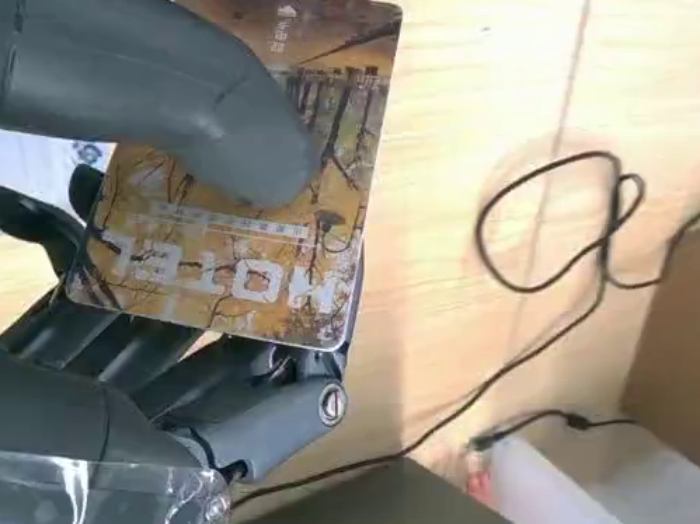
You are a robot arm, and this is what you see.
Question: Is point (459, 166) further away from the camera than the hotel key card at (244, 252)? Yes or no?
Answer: yes

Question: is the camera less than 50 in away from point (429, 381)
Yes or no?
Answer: yes

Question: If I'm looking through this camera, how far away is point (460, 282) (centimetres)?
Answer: 48.9 cm or so.

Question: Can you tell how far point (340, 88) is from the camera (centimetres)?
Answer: Point (340, 88) sits about 12.5 cm away.

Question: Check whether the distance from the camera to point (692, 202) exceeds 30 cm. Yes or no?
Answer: yes

